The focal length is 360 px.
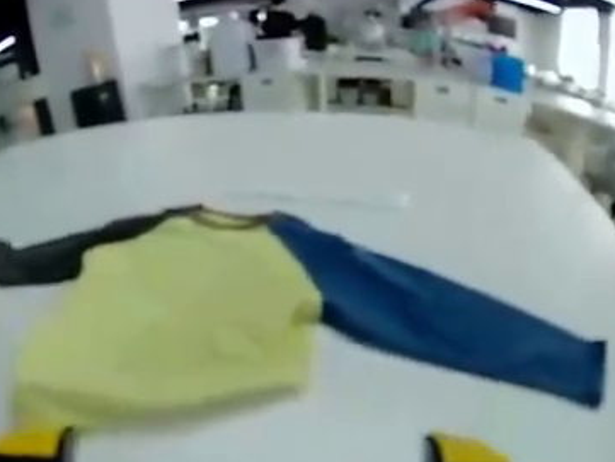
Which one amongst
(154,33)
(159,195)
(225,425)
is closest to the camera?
(225,425)

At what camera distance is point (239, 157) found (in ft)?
2.309

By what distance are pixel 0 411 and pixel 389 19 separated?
6.304 metres

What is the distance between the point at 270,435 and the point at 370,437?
0.246 feet

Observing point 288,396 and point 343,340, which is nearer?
point 288,396

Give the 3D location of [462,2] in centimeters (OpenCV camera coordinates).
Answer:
(253.2, -350.1, 431.1)

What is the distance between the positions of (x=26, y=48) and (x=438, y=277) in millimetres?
3814

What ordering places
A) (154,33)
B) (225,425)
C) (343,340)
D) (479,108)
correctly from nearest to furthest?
(225,425)
(343,340)
(479,108)
(154,33)

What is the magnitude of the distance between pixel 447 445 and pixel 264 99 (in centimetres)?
254.4

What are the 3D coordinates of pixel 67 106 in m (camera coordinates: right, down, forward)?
(-2.073, -1.195, 2.538)

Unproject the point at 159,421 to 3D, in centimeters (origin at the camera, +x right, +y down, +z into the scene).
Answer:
(-11.2, 15.0, 23.4)

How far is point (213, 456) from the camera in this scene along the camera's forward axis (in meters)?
0.214

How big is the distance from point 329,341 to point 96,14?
3076mm

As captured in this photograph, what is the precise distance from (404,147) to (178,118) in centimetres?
73.7

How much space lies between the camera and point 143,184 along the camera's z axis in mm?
625

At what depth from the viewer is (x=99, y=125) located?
7.703ft

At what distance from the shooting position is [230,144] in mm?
785

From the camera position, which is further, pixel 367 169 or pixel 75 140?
pixel 75 140

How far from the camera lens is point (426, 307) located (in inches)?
13.30

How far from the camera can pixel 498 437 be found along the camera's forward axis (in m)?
0.218

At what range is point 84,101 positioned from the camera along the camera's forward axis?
7.476 feet

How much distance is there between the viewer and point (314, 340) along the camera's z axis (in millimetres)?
310
